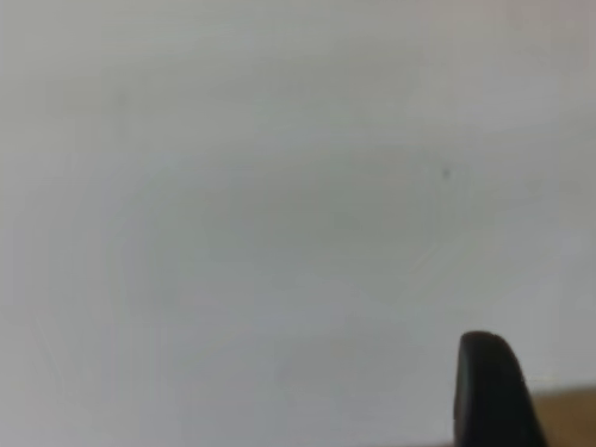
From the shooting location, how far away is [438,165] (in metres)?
0.454

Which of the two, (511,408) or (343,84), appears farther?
(343,84)

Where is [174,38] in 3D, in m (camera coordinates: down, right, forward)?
(-0.125, -0.083, 0.499)

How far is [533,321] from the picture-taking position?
41.7 centimetres

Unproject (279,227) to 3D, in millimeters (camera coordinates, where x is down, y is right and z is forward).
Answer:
(2, -11, 448)

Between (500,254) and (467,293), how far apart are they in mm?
31

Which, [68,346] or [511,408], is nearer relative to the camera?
[511,408]

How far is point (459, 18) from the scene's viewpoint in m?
0.487

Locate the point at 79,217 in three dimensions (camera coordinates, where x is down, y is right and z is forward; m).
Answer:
(-0.004, -0.134, 0.460)

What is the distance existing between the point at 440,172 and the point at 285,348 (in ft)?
0.475

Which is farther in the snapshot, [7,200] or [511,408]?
[7,200]

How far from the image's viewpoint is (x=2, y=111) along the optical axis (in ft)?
1.609

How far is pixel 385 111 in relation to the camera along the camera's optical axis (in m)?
0.469

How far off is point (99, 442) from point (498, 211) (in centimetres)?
26.6

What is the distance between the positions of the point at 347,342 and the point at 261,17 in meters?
0.230

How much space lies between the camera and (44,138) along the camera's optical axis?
0.481 m

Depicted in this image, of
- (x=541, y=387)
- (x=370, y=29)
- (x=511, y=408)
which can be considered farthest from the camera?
(x=370, y=29)

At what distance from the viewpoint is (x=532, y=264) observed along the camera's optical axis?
428 mm

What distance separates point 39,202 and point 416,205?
0.766 ft

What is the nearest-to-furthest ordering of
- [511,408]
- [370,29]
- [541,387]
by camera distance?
[511,408] < [541,387] < [370,29]

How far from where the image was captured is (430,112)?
18.35 inches

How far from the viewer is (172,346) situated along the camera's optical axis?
42.9 cm

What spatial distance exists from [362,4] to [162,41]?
138 mm
